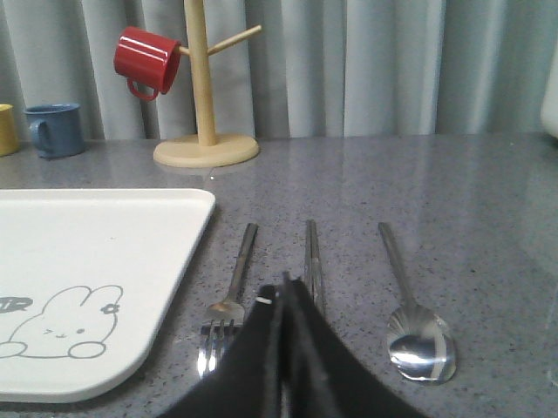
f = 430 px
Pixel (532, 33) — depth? 25.0 in
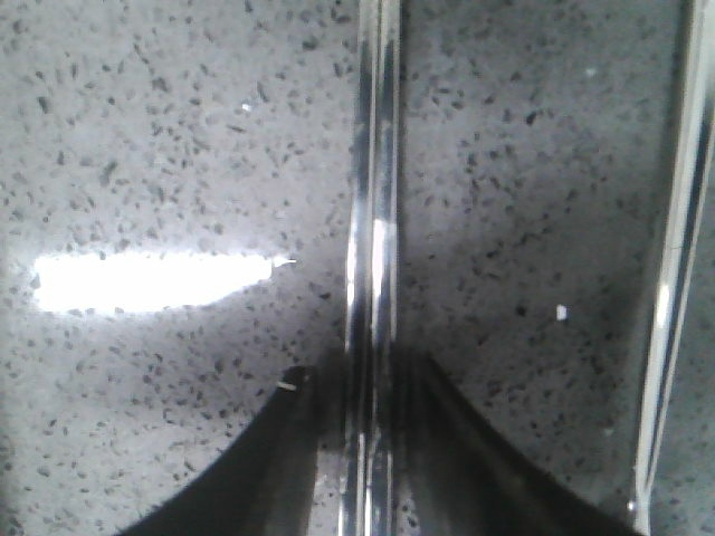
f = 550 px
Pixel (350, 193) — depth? 4.7 in
